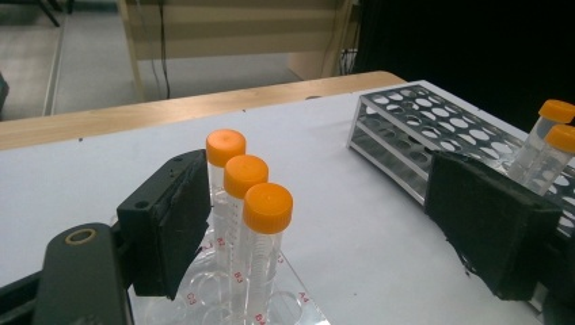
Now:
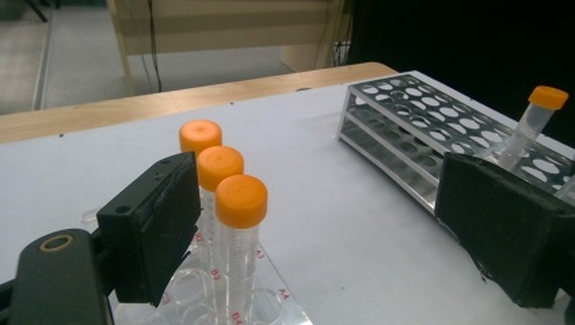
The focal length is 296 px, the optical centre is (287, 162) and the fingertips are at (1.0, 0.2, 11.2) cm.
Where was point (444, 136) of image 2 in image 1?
[454, 146]
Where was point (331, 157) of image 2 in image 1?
[342, 165]
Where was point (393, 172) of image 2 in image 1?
[403, 180]
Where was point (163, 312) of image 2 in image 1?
[188, 312]
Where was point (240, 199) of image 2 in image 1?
[268, 206]
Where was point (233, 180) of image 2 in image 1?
[260, 188]
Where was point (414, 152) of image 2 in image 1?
[424, 161]
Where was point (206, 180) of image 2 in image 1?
[233, 187]
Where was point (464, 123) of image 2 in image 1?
[474, 134]
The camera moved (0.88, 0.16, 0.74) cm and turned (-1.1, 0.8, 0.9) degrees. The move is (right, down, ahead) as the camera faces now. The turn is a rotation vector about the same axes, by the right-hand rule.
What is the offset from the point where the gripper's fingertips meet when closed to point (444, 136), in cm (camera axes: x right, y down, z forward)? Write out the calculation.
Same point in image 1: (454, 146)
Lens distortion: small
Without the rotation = (454, 146) rotated by (1.1, -0.8, -0.9) degrees = (448, 138)
Shift in x = 448 - 444 = 4 px, too small to triangulate
Depth by eye: about 26.1 cm
Right of the camera = (x - centre x) * depth / focal length = (444 - 287) * 26.1 / 296 = 13.8 cm
Down from the camera = (y - centre y) * depth / focal length = (136 - 162) * 26.1 / 296 = -2.3 cm
From the fingertips = (right, down, depth) - fingertips = (13.8, -2.3, 26.1) - (1.0, 0.2, 11.2) = (12.8, -2.5, 14.9) cm
Between the fingers? no
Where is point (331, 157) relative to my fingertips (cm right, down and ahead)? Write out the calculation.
Same point in image 1: (342, 165)
Lens distortion: small
Without the rotation = (342, 165) rotated by (1.1, -0.8, -0.9) degrees = (338, 158)
Shift in x = 338 - 331 = 7 px, too small to triangulate
Depth by eye: about 33.9 cm
Right of the camera = (x - centre x) * depth / focal length = (331 - 287) * 33.9 / 296 = 5.0 cm
Down from the camera = (y - centre y) * depth / focal length = (157 - 162) * 33.9 / 296 = -0.6 cm
From the fingertips = (right, down, depth) - fingertips = (5.0, -0.6, 33.9) - (1.0, 0.2, 11.2) = (4.0, -0.8, 22.7) cm
Between the fingers? no
